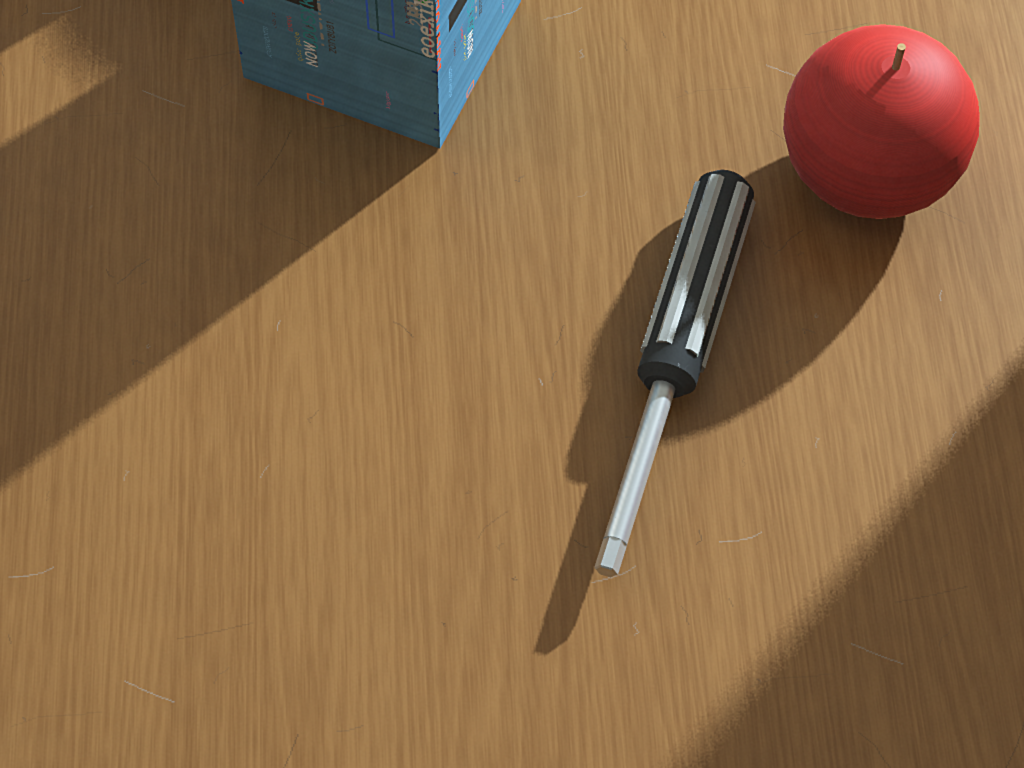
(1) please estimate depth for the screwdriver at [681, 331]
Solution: 0.646 metres
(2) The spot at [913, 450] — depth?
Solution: 0.649 metres
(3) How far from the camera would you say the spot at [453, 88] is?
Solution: 0.689 metres
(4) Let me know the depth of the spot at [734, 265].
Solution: 0.668 metres
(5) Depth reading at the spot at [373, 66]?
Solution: 0.677 metres
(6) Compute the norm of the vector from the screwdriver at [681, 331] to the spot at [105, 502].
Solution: 0.181 metres
